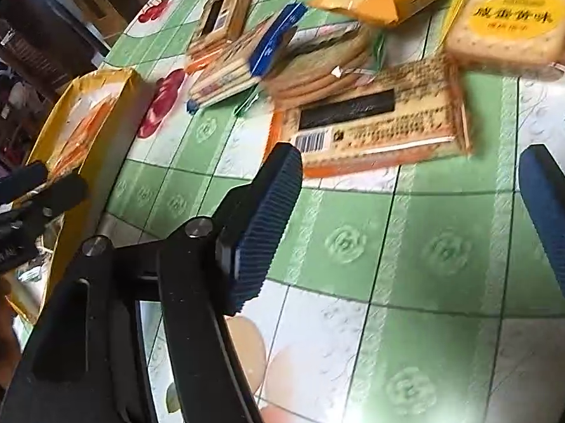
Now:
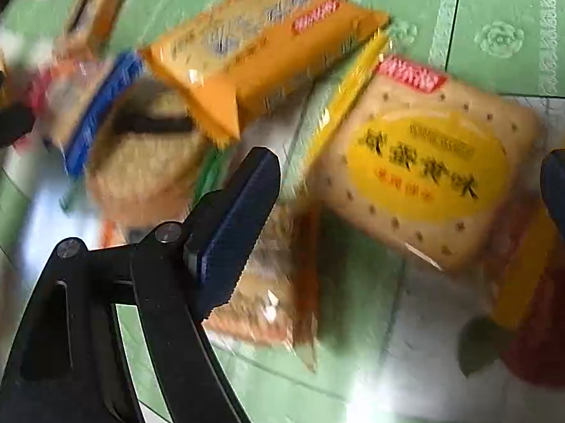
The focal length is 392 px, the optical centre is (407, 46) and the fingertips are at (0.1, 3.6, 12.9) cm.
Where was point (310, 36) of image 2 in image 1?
out of view
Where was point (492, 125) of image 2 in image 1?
out of view
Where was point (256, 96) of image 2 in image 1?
[404, 0]
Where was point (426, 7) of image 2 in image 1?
out of view
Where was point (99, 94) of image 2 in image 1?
[272, 31]
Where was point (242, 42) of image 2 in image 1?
out of view
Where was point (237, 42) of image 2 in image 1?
out of view
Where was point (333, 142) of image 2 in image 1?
[457, 21]
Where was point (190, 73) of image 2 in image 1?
[351, 1]
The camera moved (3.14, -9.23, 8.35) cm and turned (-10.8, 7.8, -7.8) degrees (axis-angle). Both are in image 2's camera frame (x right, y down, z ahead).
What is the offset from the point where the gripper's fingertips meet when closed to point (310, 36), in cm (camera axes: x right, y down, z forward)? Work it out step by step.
In image 1: out of view, so can't triangulate
Depth ≈ 16.5 cm
Right of the camera = (x − centre x) × depth ÷ focal length = (310 − 407) × 16.5 ÷ 392 = -4.1 cm
Down from the camera = (y − centre y) × depth ÷ focal length = (36 − 46) × 16.5 ÷ 392 = -0.4 cm
From the fingertips = (right, down, depth) − fingertips = (-4.1, -0.4, 16.5) − (0.1, 3.6, 12.9) = (-4.2, -4.0, 3.6) cm
Would closing now pinch that exact spot? no
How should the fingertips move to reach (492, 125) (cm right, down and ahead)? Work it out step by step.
In image 1: out of view, so can't triangulate
Depth ≈ 13.4 cm
Right of the camera = (x − centre x) × depth ÷ focal length = (492 − 407) × 13.4 ÷ 392 = 2.9 cm
Down from the camera = (y − centre y) × depth ÷ focal length = (125 − 46) × 13.4 ÷ 392 = 2.7 cm
From the fingertips = (right, down, depth) − fingertips = (2.9, 2.7, 13.4) − (0.1, 3.6, 12.9) = (2.8, -0.9, 0.5) cm
Would closing now pinch that exact spot? maybe
